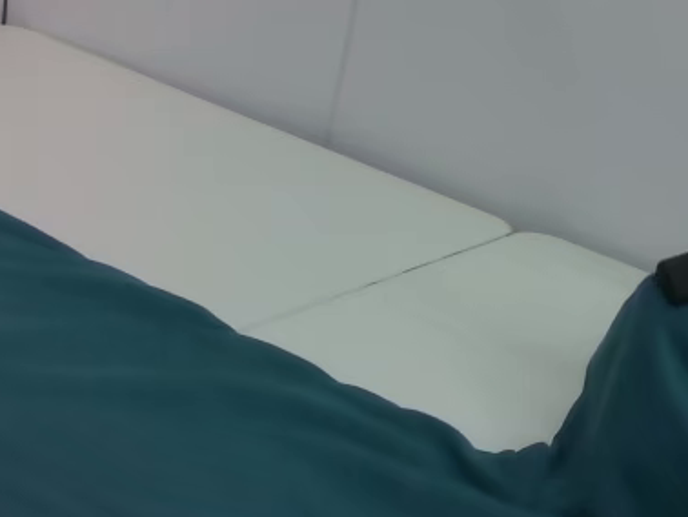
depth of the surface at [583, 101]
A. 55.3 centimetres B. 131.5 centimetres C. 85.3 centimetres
C.
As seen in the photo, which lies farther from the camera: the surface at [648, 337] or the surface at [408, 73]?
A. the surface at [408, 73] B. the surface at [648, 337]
A.
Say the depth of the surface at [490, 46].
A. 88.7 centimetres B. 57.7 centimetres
A.
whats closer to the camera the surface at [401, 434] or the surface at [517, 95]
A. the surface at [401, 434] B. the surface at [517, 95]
A.
